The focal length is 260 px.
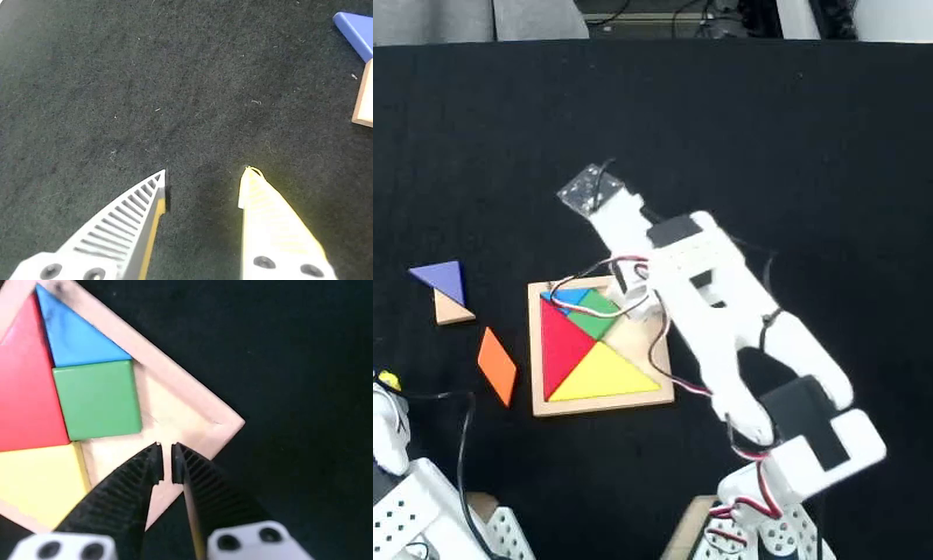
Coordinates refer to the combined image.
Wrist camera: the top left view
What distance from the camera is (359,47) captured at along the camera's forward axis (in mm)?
143

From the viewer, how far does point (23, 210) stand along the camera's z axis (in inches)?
6.45

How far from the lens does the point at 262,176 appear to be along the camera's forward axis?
0.471ft

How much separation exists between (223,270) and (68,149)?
115 millimetres

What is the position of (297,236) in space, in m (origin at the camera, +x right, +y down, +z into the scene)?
(0.038, 0.032, 0.086)

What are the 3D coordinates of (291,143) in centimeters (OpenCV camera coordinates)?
(6.1, 0.4, 14.5)

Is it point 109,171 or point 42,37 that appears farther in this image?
point 42,37

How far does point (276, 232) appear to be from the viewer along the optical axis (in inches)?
3.48

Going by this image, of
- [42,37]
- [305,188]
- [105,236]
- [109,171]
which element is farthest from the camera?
[42,37]

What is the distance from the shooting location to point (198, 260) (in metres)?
0.140

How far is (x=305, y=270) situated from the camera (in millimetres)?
73

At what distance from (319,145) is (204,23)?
0.100 metres

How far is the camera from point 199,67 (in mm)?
164

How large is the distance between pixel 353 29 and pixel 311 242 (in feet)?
0.398

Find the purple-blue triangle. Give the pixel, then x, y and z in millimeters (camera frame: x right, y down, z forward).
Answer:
[357, 32], at (95, -56, 143)

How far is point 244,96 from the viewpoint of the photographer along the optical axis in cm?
15.5

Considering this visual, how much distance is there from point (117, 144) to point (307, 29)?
13.3 cm
